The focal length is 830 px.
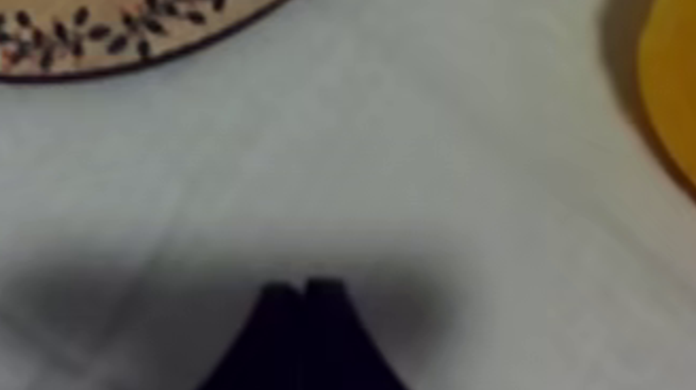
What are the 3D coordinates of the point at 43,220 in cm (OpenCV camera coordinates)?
(-10.8, 1.0, 28.2)

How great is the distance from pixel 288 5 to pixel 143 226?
101mm

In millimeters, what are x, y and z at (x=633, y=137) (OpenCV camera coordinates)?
(120, -23, 333)

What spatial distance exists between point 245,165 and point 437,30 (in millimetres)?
94

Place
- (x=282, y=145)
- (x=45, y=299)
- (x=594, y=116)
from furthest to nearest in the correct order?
(x=594, y=116) > (x=282, y=145) > (x=45, y=299)

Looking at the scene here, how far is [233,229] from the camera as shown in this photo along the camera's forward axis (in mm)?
295

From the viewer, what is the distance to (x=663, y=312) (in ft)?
1.06

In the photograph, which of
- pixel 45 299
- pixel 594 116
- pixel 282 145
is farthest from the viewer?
pixel 594 116

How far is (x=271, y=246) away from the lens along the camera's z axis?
297mm

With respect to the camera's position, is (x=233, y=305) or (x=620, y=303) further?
(x=620, y=303)

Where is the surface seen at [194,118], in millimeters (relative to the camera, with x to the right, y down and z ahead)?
(-56, -28, 299)

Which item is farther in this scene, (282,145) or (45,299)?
(282,145)

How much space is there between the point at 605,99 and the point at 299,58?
0.13 metres

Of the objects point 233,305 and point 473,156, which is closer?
point 233,305

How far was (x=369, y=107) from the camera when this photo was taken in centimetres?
31.3

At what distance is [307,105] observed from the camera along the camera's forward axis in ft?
1.01

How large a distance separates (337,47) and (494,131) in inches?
2.74

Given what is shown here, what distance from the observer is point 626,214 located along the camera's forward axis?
0.33 metres

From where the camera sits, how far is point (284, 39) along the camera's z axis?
0.31m

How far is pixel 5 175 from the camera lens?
0.922 feet

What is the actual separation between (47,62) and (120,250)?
72 millimetres

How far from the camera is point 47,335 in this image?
0.28 m
